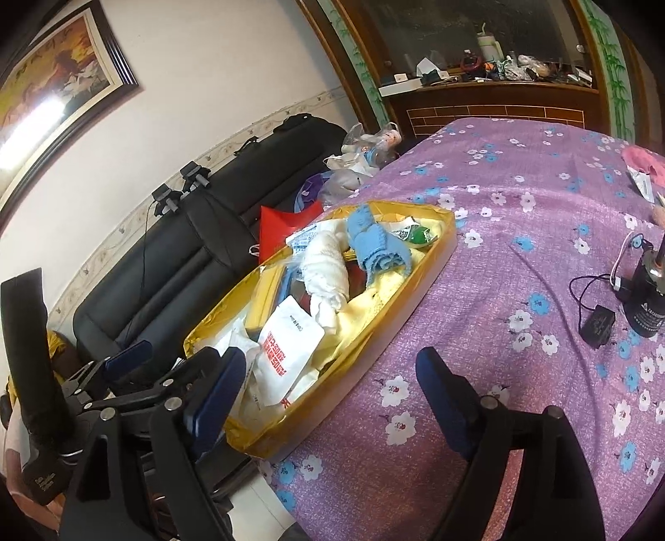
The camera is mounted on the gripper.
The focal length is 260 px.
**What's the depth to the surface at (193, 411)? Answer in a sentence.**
Measured from the camera, the surface at (193, 411) is 2.7 in away.

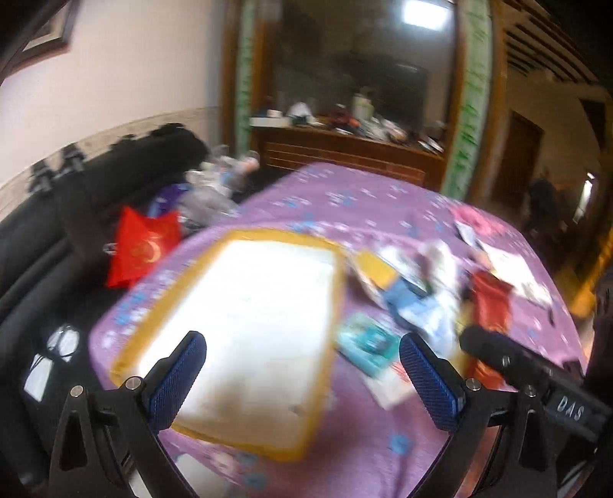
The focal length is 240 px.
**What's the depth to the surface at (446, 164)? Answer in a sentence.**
Measured from the camera, the surface at (446, 164) is 42.0 in away.

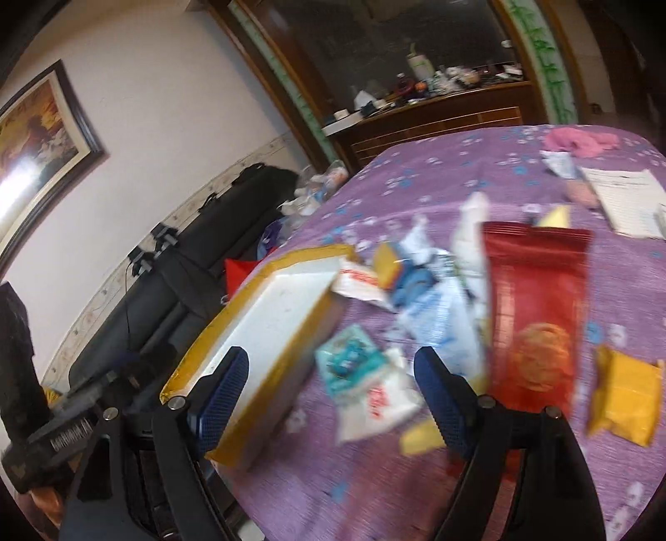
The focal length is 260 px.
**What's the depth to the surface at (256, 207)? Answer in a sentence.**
Measured from the camera, the surface at (256, 207) is 54.3 in away.

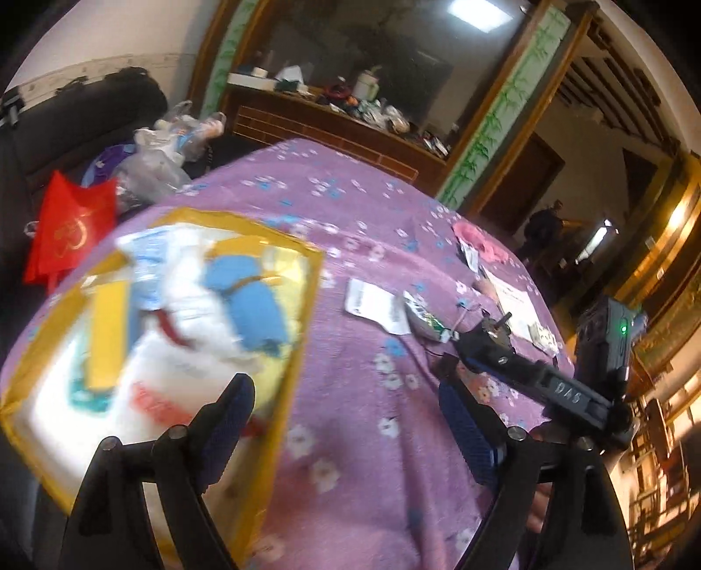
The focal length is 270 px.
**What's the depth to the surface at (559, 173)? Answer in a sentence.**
Measured from the camera, the surface at (559, 173) is 121.4 in away.

